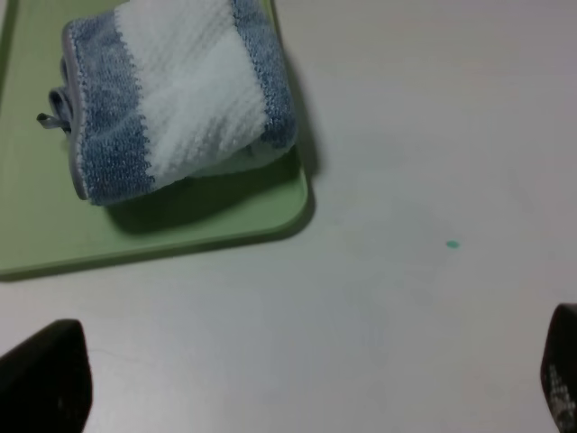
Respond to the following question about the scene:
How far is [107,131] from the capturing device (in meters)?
0.373

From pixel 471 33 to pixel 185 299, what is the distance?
1.218ft

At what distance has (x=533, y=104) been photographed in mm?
479

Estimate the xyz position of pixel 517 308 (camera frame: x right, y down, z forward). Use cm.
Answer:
(15.8, 6.4, 38.0)

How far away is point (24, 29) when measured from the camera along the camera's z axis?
591 millimetres

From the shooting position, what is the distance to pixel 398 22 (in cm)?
55.4

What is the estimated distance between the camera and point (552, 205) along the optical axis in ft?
1.385

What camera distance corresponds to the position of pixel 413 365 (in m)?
0.365

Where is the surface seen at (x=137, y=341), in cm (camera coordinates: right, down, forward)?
(-10.7, 8.9, 39.1)

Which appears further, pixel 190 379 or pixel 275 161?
pixel 275 161

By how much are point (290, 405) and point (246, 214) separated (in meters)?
0.152

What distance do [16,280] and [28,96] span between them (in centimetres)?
20.3

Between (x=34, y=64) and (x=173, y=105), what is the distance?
26.4 centimetres

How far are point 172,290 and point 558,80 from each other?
38.0 cm

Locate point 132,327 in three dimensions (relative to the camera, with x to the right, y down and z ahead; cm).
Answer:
(-11.2, 8.0, 39.7)

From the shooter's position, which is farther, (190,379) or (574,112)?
(574,112)

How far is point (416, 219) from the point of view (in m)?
0.425

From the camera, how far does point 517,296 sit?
1.261 ft

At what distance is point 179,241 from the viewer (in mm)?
429

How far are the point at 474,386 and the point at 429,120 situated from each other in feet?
0.751
